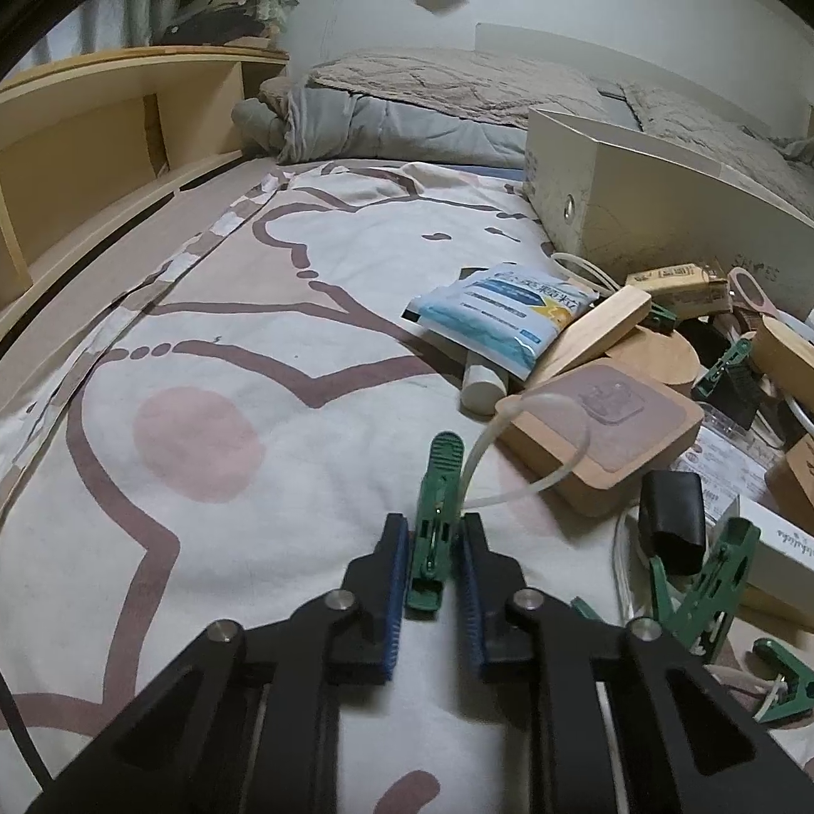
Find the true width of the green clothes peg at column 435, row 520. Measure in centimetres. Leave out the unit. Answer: 1
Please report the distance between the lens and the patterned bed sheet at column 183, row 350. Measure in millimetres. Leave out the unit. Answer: 159
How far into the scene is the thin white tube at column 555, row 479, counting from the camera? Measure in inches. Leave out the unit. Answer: 5
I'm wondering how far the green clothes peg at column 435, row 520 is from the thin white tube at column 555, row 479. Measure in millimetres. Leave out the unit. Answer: 44
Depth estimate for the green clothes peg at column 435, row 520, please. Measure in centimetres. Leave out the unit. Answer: 11
